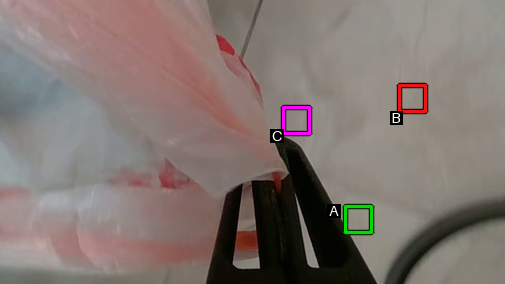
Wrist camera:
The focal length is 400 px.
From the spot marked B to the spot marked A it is 13.6 cm.
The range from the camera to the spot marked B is 37.3 cm.
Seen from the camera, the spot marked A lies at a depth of 42.0 cm.
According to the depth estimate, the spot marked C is 38.6 cm from the camera.
